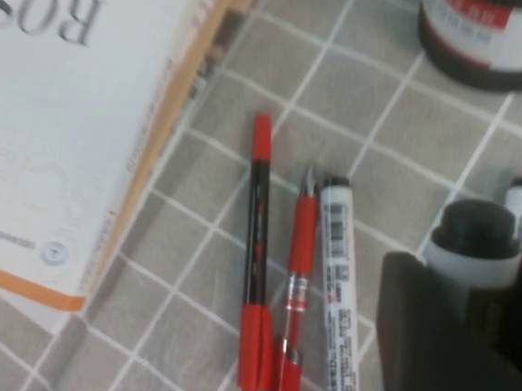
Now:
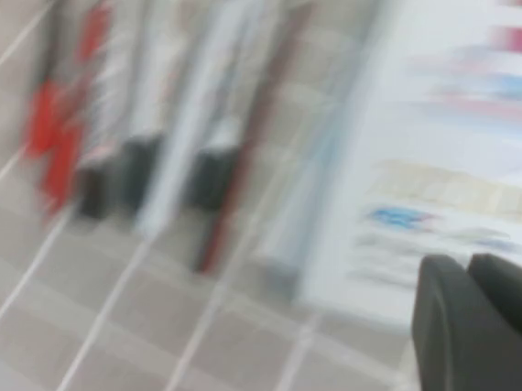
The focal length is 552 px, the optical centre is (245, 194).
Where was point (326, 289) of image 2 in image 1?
out of view
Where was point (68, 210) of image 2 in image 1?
out of view
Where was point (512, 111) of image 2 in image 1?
out of view
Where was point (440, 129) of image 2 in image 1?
out of view
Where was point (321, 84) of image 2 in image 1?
out of view
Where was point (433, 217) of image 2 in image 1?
out of view
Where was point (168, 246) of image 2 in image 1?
out of view
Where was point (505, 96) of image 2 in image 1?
out of view
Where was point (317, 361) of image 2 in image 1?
out of view
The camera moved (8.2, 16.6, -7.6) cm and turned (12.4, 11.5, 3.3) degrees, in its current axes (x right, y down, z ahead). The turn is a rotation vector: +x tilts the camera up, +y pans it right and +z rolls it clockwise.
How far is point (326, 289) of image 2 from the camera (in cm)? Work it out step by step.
In image 1: out of view, so can't triangulate
Estimated depth: about 26.4 cm
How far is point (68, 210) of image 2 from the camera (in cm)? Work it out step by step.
In image 1: out of view, so can't triangulate
Estimated depth: about 30.7 cm
